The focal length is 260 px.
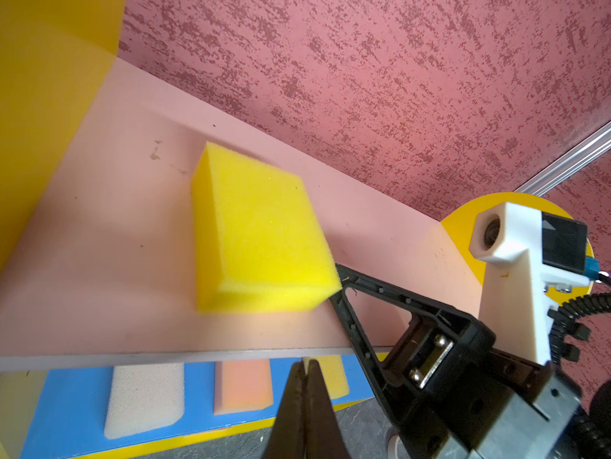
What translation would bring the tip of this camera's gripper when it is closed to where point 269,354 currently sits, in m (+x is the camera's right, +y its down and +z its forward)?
(-0.018, 0.010, 0.039)

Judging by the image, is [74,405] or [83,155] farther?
[74,405]

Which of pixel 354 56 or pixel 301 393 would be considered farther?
pixel 354 56

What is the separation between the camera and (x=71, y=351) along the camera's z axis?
8.7cm

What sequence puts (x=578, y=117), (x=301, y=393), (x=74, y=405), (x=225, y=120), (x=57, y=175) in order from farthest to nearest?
(x=578, y=117) > (x=74, y=405) > (x=225, y=120) > (x=57, y=175) > (x=301, y=393)

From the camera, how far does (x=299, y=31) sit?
0.283m

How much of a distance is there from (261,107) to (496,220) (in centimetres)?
28.8

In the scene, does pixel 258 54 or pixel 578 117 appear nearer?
pixel 258 54

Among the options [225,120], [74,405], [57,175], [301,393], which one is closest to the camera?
[301,393]

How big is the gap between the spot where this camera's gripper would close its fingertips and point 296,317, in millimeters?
57

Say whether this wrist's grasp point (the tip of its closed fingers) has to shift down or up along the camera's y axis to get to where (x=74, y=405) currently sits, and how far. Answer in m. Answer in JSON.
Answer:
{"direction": "down", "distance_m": 0.117}

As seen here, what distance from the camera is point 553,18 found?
1.094ft

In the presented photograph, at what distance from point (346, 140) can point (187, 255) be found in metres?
0.332

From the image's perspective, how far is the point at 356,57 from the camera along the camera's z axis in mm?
315

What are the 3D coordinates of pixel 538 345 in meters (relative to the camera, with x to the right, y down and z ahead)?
(0.112, 0.052, 0.124)

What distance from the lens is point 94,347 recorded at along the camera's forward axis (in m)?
0.091

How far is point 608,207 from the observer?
0.535 m

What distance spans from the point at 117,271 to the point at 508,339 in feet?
0.648

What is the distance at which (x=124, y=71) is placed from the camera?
18.8 cm

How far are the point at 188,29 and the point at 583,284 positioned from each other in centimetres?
36.8

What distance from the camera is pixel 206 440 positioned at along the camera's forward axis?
0.423 metres

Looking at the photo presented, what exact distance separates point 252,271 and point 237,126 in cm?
16.9

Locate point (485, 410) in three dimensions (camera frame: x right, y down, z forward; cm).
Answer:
(7.4, 7.0, 10.7)

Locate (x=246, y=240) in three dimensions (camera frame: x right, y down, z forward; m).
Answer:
(-0.028, 0.005, 0.121)

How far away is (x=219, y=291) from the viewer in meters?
0.107

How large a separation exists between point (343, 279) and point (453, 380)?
7.1 centimetres

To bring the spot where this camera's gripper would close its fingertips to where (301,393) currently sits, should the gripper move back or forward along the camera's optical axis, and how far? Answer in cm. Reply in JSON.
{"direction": "back", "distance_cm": 1.8}
